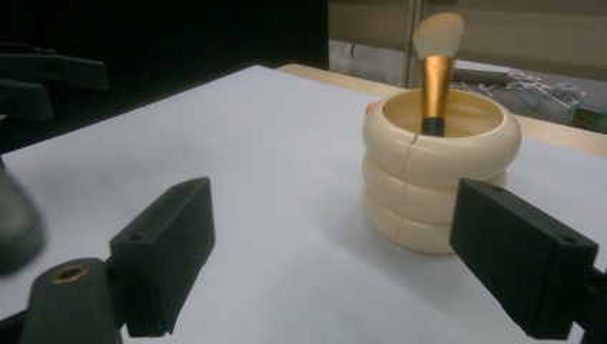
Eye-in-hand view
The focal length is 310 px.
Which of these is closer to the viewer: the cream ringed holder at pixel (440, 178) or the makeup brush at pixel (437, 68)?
It's the cream ringed holder.
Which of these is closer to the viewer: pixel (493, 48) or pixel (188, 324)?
It's pixel (188, 324).
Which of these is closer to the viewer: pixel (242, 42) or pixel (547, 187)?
It's pixel (547, 187).
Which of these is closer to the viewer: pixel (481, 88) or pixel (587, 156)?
It's pixel (587, 156).
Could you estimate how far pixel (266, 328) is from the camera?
Estimated at 8.1 inches.
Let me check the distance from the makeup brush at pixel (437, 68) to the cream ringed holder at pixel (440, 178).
3.5 inches or so.
